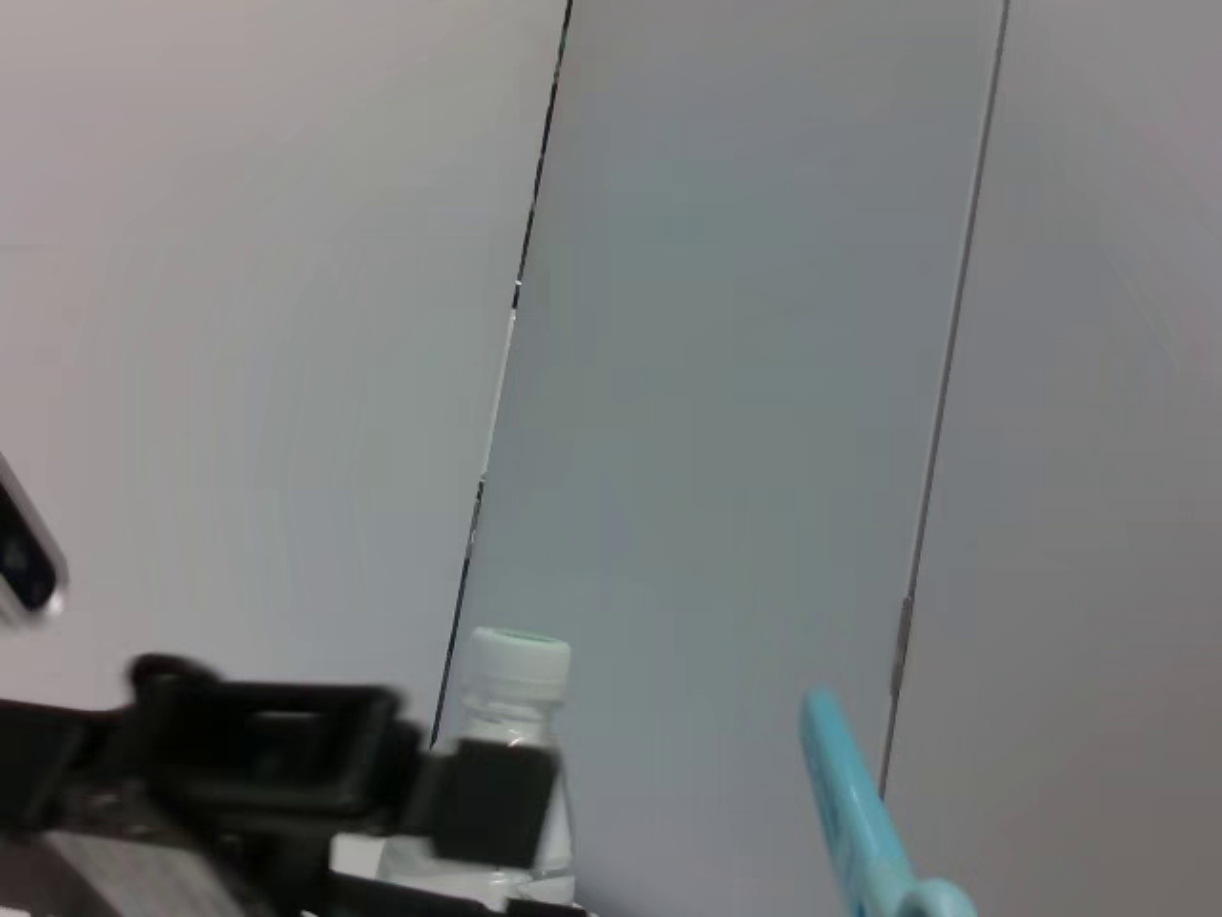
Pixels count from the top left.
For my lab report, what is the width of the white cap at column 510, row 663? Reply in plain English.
The true width of the white cap at column 510, row 663 is 20mm.
